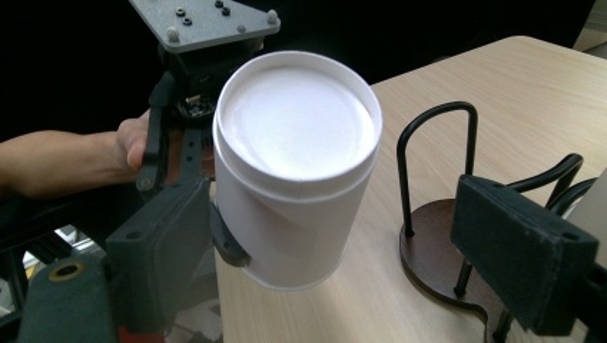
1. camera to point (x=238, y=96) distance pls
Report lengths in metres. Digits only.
0.109
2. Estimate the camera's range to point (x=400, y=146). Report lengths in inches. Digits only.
8.8
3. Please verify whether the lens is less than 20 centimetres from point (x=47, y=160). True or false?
False
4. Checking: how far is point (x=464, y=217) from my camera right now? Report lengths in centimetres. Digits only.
8.9
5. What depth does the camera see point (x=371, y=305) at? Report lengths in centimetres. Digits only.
26.1
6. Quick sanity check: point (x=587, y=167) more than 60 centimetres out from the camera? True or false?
False
